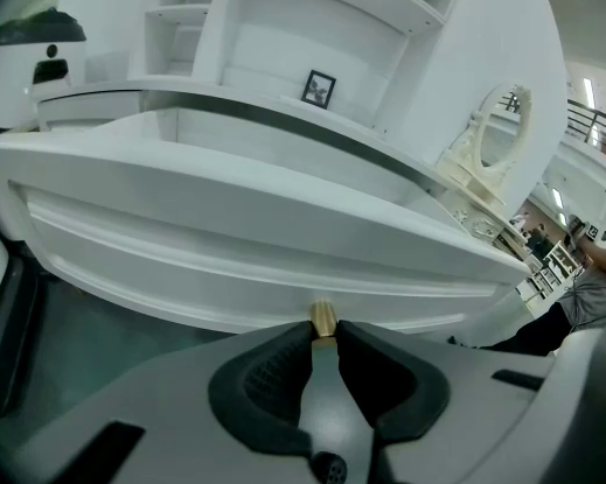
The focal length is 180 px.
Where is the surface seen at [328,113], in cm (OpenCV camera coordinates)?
(9.4, -52.7, 62.2)

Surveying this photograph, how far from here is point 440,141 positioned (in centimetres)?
76.0

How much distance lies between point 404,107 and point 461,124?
0.60 m

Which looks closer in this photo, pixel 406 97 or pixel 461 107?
pixel 406 97

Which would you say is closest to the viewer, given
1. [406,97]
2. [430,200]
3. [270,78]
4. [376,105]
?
[430,200]

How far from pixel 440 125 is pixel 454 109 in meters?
0.14

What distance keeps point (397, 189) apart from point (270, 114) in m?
0.31

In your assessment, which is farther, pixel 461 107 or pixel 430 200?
pixel 461 107

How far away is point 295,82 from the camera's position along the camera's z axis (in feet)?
1.98

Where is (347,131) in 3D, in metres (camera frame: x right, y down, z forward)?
(0.066, -0.175, 0.243)

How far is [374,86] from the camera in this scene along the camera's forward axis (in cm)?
61.1

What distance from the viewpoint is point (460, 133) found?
70.9cm

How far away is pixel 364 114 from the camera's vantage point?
2.284 feet

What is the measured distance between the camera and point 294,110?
0.731 ft

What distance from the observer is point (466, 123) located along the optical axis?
0.66 metres

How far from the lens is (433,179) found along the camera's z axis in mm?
289

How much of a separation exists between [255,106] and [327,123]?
0.11 m
